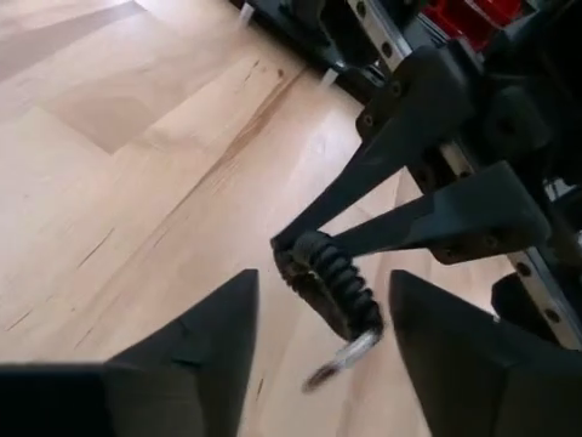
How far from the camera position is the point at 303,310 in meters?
0.23

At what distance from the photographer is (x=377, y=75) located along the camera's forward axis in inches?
17.02

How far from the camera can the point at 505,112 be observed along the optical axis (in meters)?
0.13

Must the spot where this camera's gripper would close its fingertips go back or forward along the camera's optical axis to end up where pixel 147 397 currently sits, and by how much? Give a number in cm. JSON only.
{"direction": "back", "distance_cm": 6.6}

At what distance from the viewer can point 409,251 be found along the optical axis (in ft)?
1.04

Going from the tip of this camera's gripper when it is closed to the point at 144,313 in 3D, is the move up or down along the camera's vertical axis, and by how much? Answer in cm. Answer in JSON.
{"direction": "down", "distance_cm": 2.3}

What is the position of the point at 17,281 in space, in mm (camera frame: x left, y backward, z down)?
(112, -160, 26)

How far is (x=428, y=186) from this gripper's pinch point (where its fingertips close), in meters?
0.08

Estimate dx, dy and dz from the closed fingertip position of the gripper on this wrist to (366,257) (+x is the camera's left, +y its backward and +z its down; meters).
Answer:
(-0.045, -0.175, 0.008)

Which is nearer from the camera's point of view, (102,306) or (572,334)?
(572,334)

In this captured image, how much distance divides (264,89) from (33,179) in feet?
0.69

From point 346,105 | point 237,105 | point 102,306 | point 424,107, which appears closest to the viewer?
point 424,107

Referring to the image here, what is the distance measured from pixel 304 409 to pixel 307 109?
25.9cm

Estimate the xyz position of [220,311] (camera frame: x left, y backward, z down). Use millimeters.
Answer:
(14, -78, 19)

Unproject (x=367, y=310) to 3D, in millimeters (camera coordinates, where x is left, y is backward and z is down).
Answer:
(-21, -104, 24)

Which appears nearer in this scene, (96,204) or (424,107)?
(424,107)

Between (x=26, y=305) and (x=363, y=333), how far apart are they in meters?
0.14

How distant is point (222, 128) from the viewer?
0.28 m

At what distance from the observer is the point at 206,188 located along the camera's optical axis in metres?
0.24

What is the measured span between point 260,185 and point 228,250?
0.06m

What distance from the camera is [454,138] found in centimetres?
14.7

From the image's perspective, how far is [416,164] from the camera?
0.530ft

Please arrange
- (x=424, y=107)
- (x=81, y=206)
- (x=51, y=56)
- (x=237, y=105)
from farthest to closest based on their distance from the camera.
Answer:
(x=237, y=105) > (x=51, y=56) > (x=81, y=206) > (x=424, y=107)

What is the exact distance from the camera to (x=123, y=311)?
0.17 metres

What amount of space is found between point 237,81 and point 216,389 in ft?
0.98

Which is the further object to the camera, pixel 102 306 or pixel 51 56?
pixel 51 56

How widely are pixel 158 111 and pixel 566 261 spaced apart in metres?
0.24
